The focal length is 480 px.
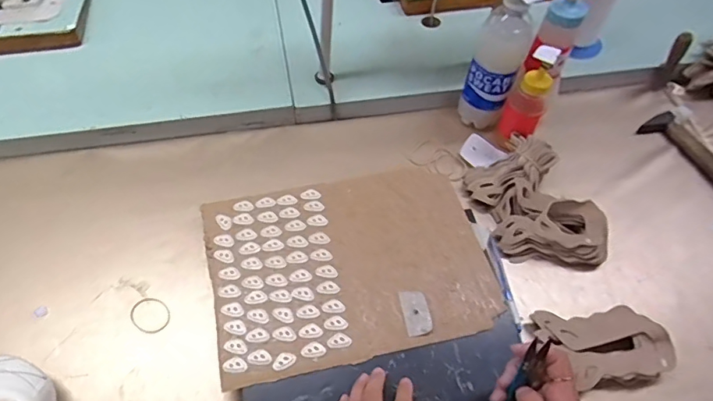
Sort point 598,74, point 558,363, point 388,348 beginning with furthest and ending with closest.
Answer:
1. point 598,74
2. point 388,348
3. point 558,363

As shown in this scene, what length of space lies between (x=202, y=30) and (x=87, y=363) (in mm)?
570

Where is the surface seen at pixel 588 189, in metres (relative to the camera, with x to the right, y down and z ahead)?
(0.320, -0.014, 0.697)

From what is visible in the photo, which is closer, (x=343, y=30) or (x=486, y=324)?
(x=486, y=324)

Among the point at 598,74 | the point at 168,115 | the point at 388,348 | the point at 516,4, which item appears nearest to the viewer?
the point at 388,348

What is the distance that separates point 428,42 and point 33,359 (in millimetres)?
732

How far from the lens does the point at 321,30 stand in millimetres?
676

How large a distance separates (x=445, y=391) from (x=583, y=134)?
0.473 m

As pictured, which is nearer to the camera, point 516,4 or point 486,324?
point 486,324

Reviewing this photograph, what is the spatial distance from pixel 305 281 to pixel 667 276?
44.1cm

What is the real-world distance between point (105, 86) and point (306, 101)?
307 millimetres

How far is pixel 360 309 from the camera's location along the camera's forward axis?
1.759 feet

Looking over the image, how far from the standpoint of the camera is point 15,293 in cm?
54.7

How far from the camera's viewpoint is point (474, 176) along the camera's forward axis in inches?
26.53

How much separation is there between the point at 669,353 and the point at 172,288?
0.561 meters

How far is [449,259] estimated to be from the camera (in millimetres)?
572

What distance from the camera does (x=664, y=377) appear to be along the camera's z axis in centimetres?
53.4

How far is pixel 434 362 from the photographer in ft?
1.662

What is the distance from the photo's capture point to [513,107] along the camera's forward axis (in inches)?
26.25

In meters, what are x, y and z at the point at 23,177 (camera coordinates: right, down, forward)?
(-0.453, -0.031, 0.629)

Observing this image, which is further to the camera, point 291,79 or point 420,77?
point 420,77

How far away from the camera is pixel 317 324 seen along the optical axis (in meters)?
0.520

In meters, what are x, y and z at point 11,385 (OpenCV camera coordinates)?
(-0.329, 0.175, 0.426)
